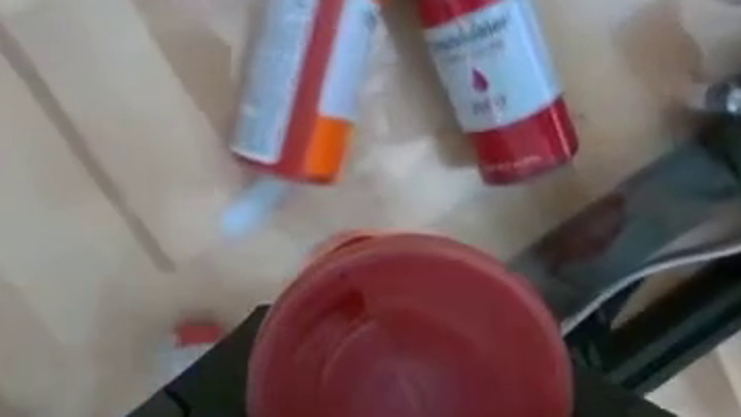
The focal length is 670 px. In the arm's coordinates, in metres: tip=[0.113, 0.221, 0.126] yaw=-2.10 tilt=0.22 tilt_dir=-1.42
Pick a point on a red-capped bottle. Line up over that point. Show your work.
Red-capped bottle: at (409, 395)
Spot straight below the gripper: (379, 336)
Gap right in the picture ≈ -0.006 m (measured parallel to the ground, though from here the point appears right of the landing spot)
Gap up in the picture ≈ 0.008 m (measured parallel to the ground, though from here the point appears below the landing spot)
Picture right, in the arm's axes = (cos(yaw), sin(yaw)) = (cos(-2.10), sin(-2.10)) = (-0.505, -0.863)
Picture up, in the arm's axes = (-sin(yaw), cos(yaw)) = (0.863, -0.505)
Move = gap right × picture right + gap up × picture up = -0.006 × (-0.505, -0.863) + 0.008 × (0.863, -0.505) = (0.010, 0.001) m
New position = tip + move = (0.113, 0.221) + (0.010, 0.001) = (0.123, 0.222) m
Distance to move = √(0.010² + 0.001²) = 0.010 m
Lined up before the move (within 0.02 m)? 0.010 < 0.02, so yes
